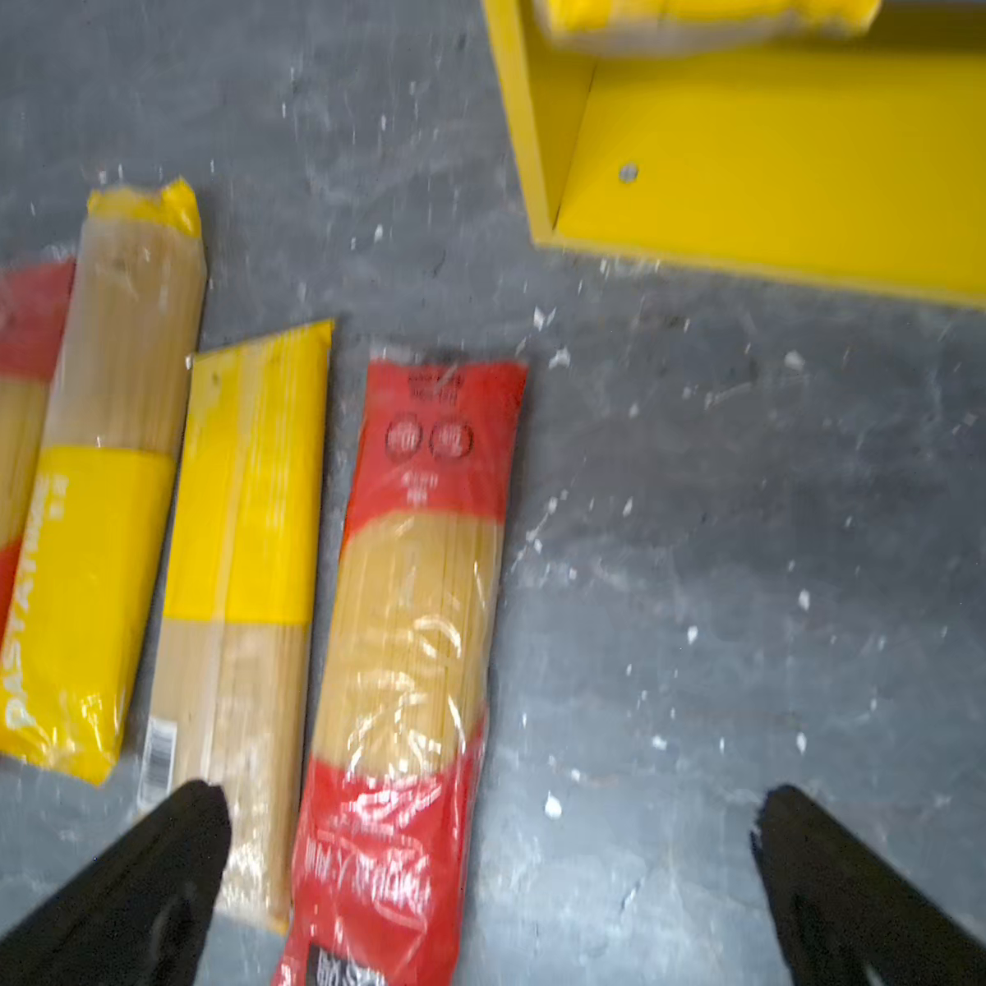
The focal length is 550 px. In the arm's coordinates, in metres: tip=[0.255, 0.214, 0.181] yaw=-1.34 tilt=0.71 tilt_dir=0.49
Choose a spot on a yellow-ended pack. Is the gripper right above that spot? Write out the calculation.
Yellow-ended pack: at (117, 395)
Where the gripper would land: (566, 687)
Offset right in the image ≈ -0.241 m
Offset up in the image ≈ 0.145 m
Image right, in the arm's axes = (cos(yaw), sin(yaw)) = (cos(-1.34), sin(-1.34)) = (0.229, -0.973)
Image up, in the arm's axes = (-sin(yaw), cos(yaw)) = (0.973, 0.229)
Move = offset right · image right + offset up · image up = -0.241 · (0.229, -0.973) + 0.145 · (0.973, 0.229) = (0.086, 0.268) m
Target = tip + move = (0.255, 0.214) + (0.086, 0.268) = (0.341, 0.482) m
Distance to move = √(0.086² + 0.268²) = 0.281 m
Lined up (within 0.02 m)? 0.281 ≥ 0.02, so no
